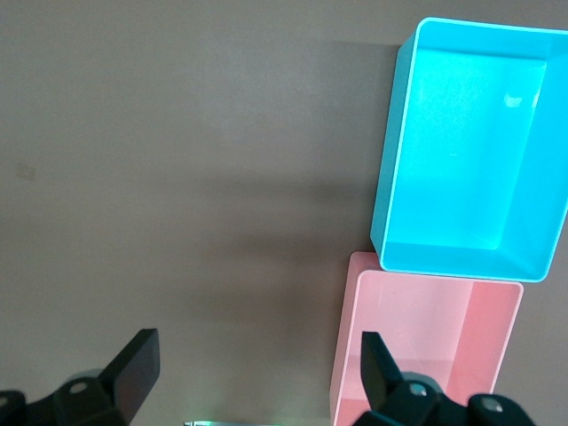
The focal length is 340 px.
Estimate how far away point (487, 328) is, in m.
0.55
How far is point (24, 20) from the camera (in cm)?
48.5
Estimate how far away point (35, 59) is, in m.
0.50
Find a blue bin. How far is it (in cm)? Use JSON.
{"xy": [395, 160], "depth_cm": 44.8}
